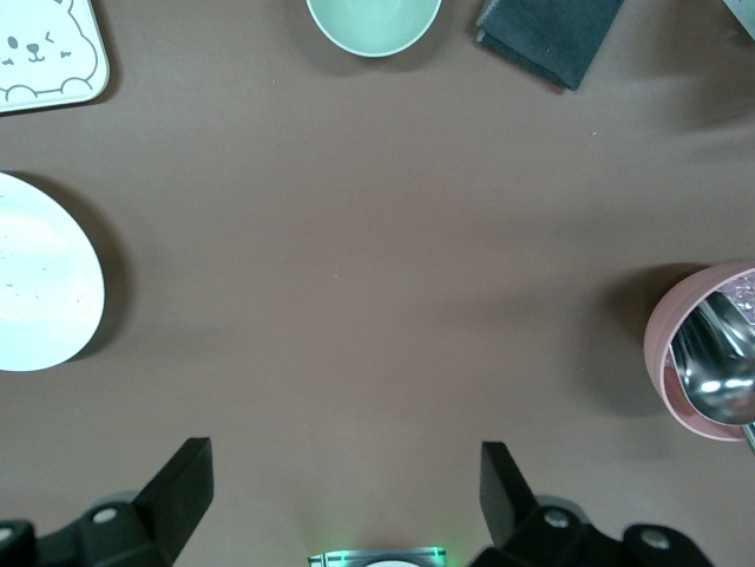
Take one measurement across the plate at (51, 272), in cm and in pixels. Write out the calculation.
True size ≈ 18.6 cm
Edge pixels: (52, 200), (52, 365)
Apparent size = 365 - 200 = 165 px
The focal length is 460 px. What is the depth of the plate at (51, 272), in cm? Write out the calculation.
Distance from the camera = focal length · true size / apparent size = 460 · 18.6 / 165 = 51.9 cm
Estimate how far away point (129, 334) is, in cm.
54.0
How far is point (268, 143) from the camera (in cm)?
47.3
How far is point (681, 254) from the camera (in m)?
0.516
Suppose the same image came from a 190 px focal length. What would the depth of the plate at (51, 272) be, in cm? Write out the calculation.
Distance from the camera = focal length · true size / apparent size = 190 · 18.6 / 165 = 21.4 cm
